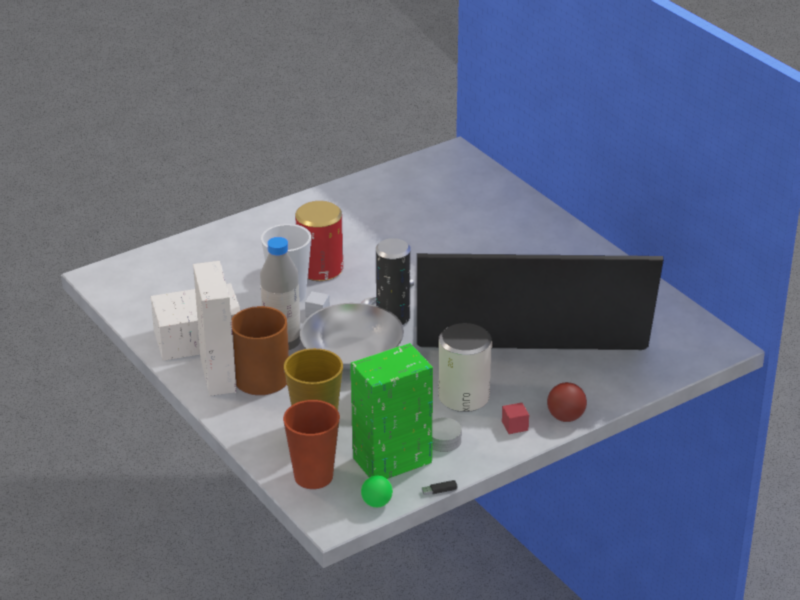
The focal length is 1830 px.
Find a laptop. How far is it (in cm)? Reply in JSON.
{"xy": [540, 299], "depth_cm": 266.0}
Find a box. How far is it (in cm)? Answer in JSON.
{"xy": [392, 412], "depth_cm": 245.3}
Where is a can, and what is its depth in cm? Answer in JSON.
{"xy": [323, 238], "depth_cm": 286.1}
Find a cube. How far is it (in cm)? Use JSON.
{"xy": [515, 418], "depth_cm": 258.0}
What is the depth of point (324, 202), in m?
2.897
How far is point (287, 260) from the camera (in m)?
2.688
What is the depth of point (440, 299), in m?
2.665
